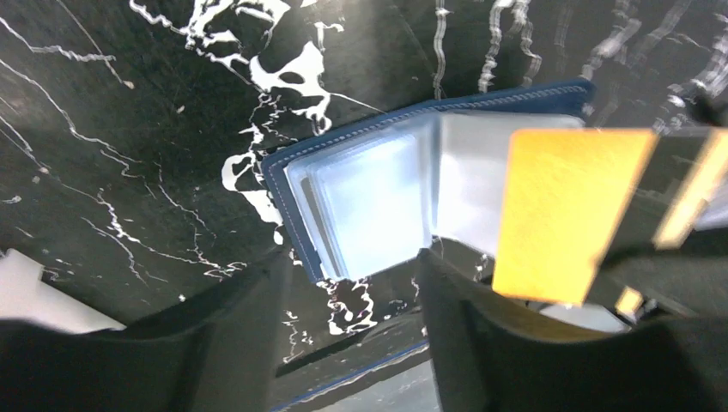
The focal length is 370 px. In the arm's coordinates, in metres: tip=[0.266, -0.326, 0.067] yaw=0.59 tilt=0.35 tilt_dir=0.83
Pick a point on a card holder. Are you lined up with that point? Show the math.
Card holder: at (378, 202)
Spot straight below the gripper: (326, 194)
Gap right in the image ≈ 0.026 m
Gap up in the image ≈ -0.013 m
Image right, in the arm's axes = (cos(yaw), sin(yaw)) = (cos(0.59), sin(0.59)) = (0.831, 0.556)
Image up, in the arm's axes = (-sin(yaw), cos(yaw)) = (-0.556, 0.831)
Move = gap right × image right + gap up × image up = 0.026 × (0.831, 0.556) + (-0.013) × (-0.556, 0.831) = (0.029, 0.004) m
New position = tip + move = (0.266, -0.326) + (0.029, 0.004) = (0.295, -0.322) m
Distance to move = √(0.029² + 0.004²) = 0.029 m
Lined up (within 0.02 m)? 0.029 ≥ 0.02, so no
